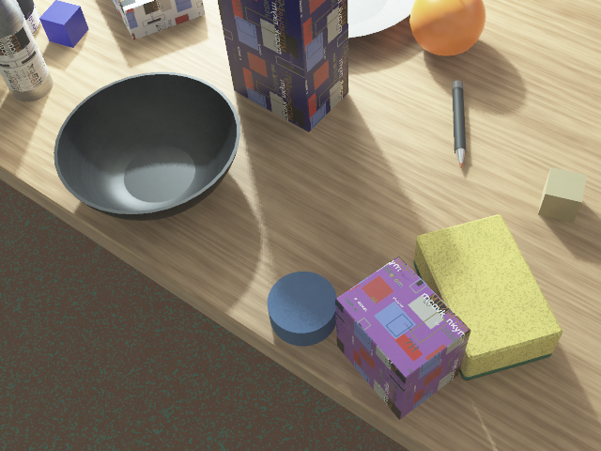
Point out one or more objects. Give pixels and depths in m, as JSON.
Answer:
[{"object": "block", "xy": [64, 23], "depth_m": 0.773}, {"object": "cube", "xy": [562, 194], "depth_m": 0.616}]

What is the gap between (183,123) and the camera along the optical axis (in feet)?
2.319

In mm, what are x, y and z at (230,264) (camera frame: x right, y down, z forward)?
(-59, 33, 632)

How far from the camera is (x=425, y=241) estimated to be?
585 millimetres

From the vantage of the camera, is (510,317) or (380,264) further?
(380,264)

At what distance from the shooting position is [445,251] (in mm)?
579

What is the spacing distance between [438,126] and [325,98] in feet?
0.361

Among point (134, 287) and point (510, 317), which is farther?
point (134, 287)

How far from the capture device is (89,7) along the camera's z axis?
2.742 ft

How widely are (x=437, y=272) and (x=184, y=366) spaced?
897mm

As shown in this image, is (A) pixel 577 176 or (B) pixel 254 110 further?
(B) pixel 254 110

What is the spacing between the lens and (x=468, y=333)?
1.645 feet

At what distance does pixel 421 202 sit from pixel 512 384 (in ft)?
0.587

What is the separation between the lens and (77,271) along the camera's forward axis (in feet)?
4.953

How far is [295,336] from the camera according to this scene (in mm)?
573

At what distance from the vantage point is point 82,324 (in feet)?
4.722

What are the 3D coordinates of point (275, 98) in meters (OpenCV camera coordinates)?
(-0.024, -0.121, 0.706)

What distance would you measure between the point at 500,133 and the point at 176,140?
0.306 metres
